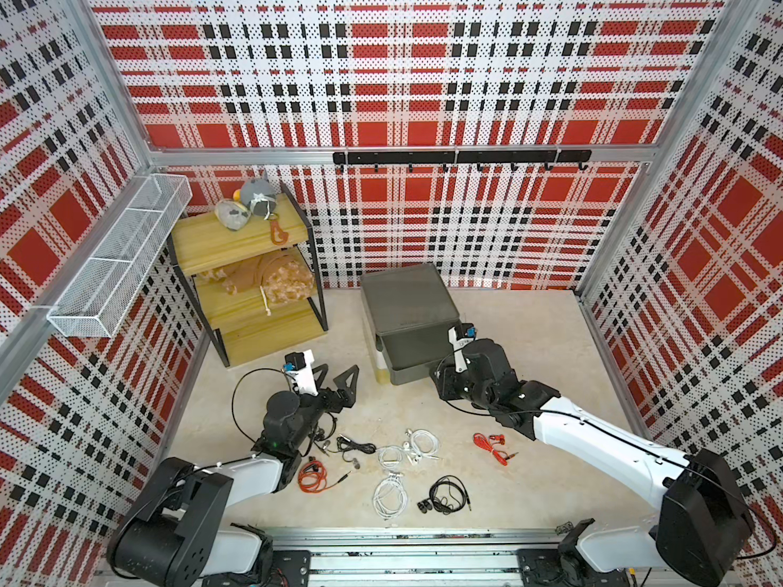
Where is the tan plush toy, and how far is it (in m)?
(280, 278), 0.898 m
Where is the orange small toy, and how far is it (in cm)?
(278, 236), 87.4 cm
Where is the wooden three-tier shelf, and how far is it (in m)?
(255, 289), 0.955 m
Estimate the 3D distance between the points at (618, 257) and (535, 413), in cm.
77.5
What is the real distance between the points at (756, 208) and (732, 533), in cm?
58.8
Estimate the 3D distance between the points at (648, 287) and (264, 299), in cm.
96.8
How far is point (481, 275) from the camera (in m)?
1.262
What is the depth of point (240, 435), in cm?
69.3
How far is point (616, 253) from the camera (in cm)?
111.9
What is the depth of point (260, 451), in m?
0.681
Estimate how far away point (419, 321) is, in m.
0.883
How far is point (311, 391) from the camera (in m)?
0.777
